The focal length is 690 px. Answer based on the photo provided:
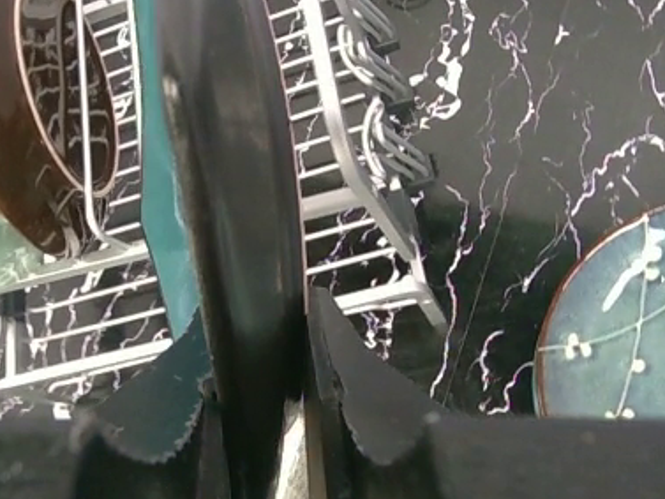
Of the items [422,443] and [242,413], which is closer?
[422,443]

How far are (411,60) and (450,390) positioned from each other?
253 millimetres

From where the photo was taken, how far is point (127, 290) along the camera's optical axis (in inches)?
21.62

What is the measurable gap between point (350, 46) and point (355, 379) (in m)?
0.351

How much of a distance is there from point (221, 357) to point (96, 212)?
0.789 feet

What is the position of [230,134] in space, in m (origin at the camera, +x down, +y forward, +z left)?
(-0.015, 0.089, 0.013)

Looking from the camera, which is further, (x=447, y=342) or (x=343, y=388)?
(x=447, y=342)

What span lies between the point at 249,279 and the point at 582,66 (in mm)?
471

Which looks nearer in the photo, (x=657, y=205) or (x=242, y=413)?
(x=242, y=413)

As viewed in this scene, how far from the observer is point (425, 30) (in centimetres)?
54.6

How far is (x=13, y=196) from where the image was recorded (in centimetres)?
26.8

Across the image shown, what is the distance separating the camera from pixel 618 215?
18.57 inches

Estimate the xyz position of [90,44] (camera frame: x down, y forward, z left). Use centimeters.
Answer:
(-9.7, 31.5, 11.4)

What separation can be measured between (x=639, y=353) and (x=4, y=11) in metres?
0.382

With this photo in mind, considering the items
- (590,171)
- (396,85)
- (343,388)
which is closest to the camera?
(343,388)

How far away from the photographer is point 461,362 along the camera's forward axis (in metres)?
0.472

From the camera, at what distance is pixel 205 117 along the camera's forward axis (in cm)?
8.0

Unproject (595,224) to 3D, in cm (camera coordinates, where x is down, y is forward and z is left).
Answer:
(-1.7, 47.4, -17.5)

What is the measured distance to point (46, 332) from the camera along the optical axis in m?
0.559

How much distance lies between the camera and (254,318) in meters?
0.100

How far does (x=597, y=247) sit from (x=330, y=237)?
0.184 metres

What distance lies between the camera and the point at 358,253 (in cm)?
51.0

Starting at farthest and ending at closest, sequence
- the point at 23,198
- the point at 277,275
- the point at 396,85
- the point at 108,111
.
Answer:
the point at 396,85
the point at 108,111
the point at 23,198
the point at 277,275
